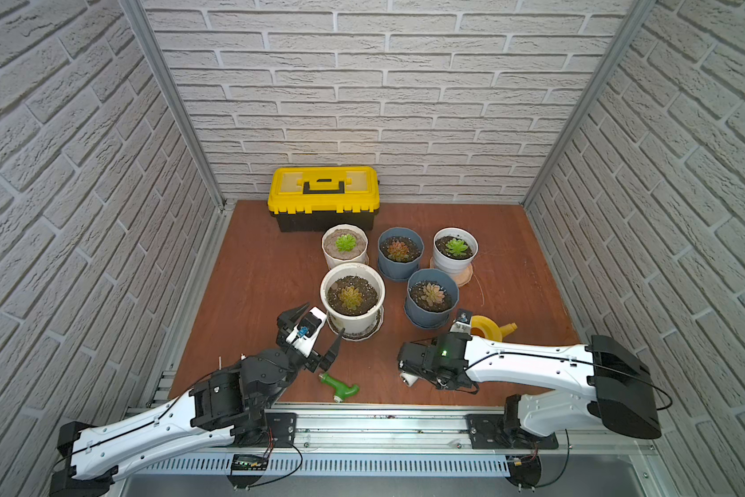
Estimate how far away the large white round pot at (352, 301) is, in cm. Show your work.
Actual size: about 22.6 cm
Endpoints: (352, 261), (352, 341)
Size in the image = 341 - 261 = 80 px
Focal length: about 320 px
Depth = focal length * actual size / size in the image = 320 * 22.6 / 80 = 90.4 cm
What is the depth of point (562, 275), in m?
1.063
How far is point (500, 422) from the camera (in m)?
0.746
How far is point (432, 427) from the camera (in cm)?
77.9
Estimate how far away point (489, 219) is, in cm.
119.1
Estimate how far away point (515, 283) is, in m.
1.015
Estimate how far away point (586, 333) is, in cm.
95.1
